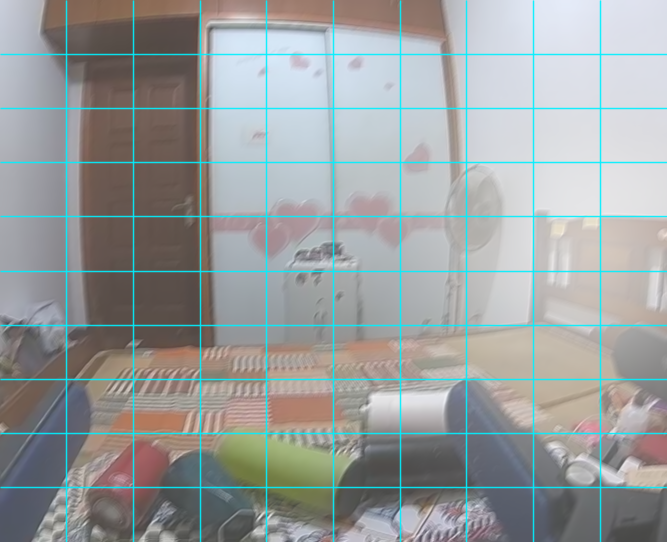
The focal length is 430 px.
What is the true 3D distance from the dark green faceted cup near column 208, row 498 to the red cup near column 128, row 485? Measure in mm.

81

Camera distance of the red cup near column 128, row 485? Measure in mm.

334

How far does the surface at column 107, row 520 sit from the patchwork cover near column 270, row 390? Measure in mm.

859

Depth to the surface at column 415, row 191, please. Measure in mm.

2479

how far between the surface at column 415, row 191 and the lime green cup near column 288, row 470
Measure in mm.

2249

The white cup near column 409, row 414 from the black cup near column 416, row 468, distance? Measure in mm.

80

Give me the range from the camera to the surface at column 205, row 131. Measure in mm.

2153

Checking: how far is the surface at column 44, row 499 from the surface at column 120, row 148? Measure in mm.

2996

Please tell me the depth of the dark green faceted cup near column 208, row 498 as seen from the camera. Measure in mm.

333

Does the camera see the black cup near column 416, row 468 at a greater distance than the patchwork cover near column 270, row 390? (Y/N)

N

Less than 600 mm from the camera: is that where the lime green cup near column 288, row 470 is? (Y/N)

Y

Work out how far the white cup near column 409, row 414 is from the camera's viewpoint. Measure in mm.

479

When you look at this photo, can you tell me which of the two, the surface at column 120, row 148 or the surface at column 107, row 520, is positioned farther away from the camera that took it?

surface at column 120, row 148

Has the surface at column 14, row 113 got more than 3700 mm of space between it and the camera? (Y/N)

N

